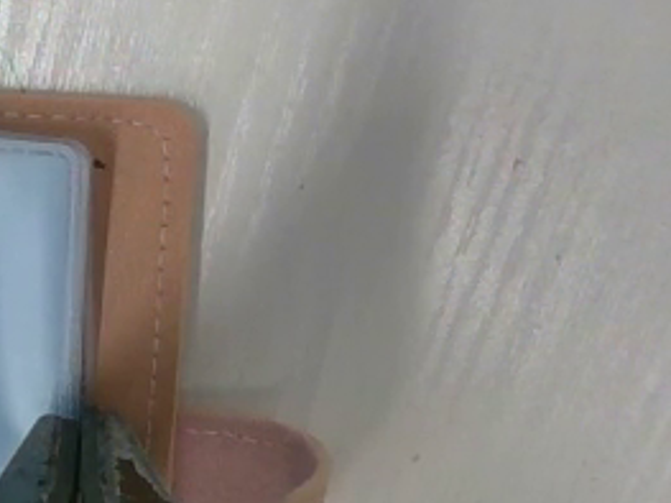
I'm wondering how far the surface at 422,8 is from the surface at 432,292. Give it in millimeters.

35 mm

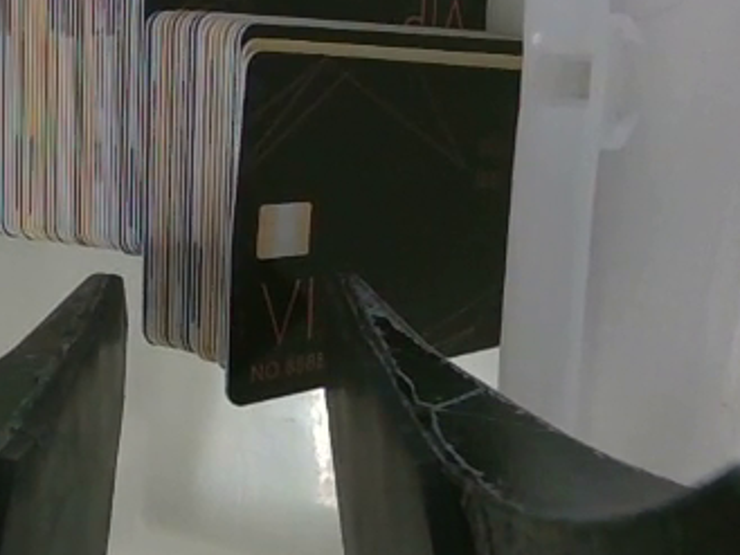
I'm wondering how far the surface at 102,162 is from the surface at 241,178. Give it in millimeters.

26 mm

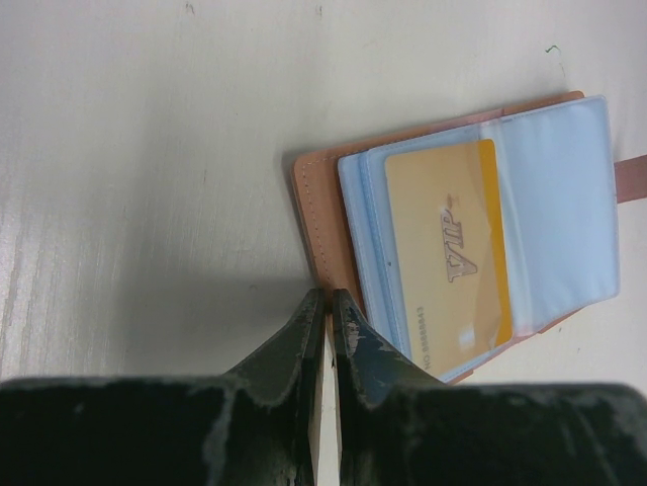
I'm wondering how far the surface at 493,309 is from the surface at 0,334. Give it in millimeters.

163 mm

